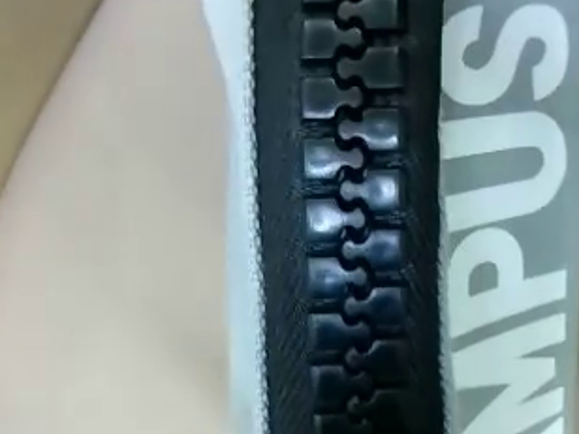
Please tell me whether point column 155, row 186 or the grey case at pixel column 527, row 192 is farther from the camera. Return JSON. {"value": "point column 155, row 186"}
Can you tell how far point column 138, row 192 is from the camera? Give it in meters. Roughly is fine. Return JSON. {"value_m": 0.20}
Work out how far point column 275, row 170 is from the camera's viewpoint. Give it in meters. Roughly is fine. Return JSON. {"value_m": 0.10}
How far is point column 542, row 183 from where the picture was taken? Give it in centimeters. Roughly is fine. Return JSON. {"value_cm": 14}
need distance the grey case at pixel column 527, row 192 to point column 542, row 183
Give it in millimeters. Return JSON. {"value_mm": 5}
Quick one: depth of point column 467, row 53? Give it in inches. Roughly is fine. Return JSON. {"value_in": 5}
